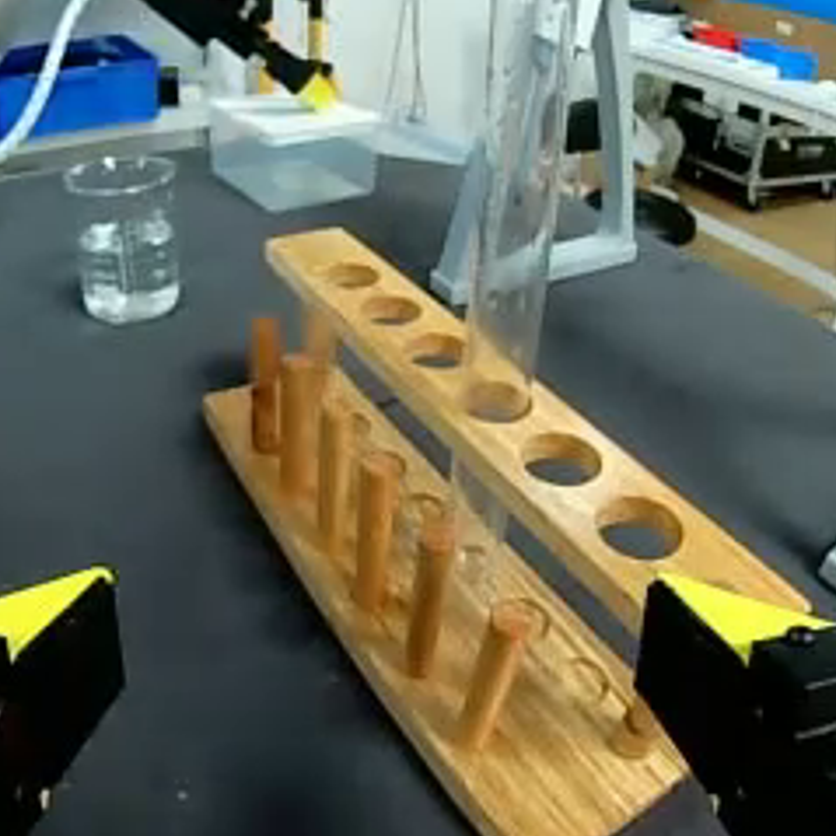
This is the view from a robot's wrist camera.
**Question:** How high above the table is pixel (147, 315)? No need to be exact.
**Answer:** Its height is 0 cm.

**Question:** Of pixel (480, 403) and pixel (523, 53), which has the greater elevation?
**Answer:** It's pixel (523, 53).

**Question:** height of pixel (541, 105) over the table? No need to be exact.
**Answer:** It's 17 cm up.

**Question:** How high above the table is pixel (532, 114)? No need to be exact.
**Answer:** It's 17 cm up.

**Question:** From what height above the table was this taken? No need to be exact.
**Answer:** It's 21 cm up.

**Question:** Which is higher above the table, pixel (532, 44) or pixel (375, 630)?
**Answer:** Pixel (532, 44) is higher.

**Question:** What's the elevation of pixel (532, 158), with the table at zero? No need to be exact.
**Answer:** Its height is 16 cm.

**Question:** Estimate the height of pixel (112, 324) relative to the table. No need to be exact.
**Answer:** Its height is 0 cm.

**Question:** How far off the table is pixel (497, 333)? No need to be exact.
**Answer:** Its height is 11 cm.

